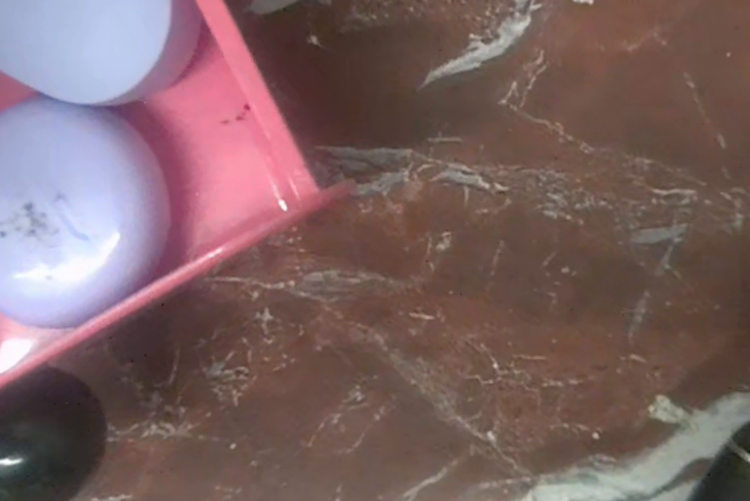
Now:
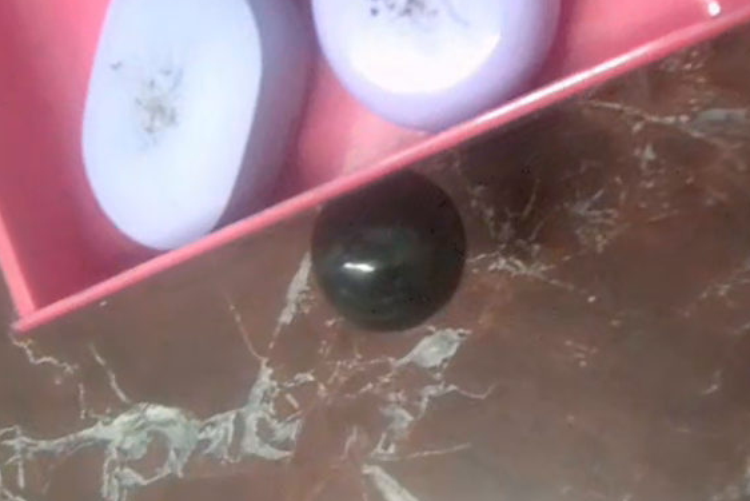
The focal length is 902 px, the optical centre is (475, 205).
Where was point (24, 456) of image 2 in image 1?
out of view
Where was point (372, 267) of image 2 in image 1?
[18, 460]
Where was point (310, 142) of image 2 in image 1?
out of view
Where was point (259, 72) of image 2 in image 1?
out of view
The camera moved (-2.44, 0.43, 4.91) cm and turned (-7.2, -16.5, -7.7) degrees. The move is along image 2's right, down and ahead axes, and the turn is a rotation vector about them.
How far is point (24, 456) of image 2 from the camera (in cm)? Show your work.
Same point in image 1: out of view, so can't triangulate
Depth by eye ≈ 27.7 cm
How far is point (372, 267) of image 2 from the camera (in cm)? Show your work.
Same point in image 1: (18, 460)
Lens distortion: small, but non-square pixels can throw off triangulation
Depth by eye ≈ 16.8 cm
